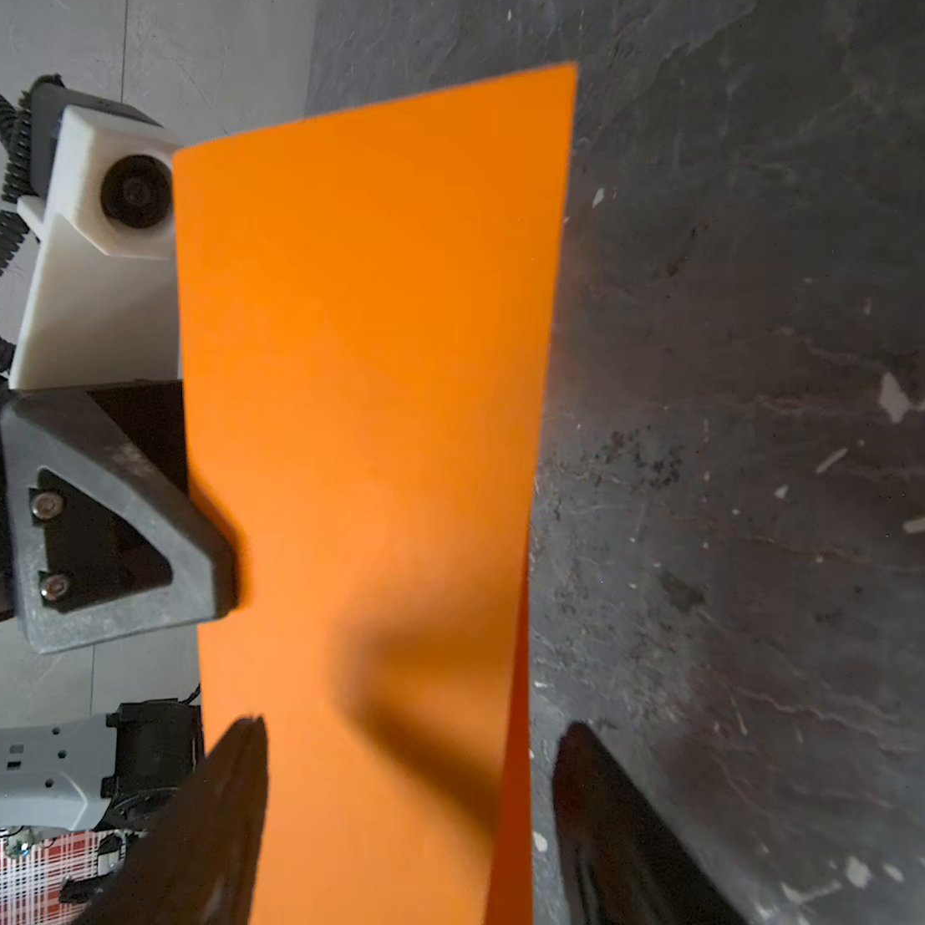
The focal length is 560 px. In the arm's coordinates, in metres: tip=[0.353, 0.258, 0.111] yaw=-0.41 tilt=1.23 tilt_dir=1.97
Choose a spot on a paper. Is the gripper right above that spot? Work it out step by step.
Paper: at (372, 313)
Where the gripper would land: (404, 746)
Error right in the picture ≈ 0.028 m, ignoring height (the point only appears left of the landing spot because of the viewpoint)
Error up in the picture ≈ 0.059 m
Picture right, in the arm's axes = (cos(yaw), sin(yaw)) = (cos(-0.41), sin(-0.41)) = (0.917, -0.399)
Picture up, in the arm's axes = (-sin(yaw), cos(yaw)) = (0.399, 0.917)
Move = error right * picture right + error up * picture up = 0.028 * (0.917, -0.399) + 0.059 * (0.399, 0.917) = (0.049, 0.043) m
Goal = tip + move = (0.353, 0.258) + (0.049, 0.043) = (0.402, 0.301) m
Length of the move = sqrt(0.049^2 + 0.043^2) = 0.065 m
Lined up (within 0.02 m)? 0.065 >= 0.02, so no
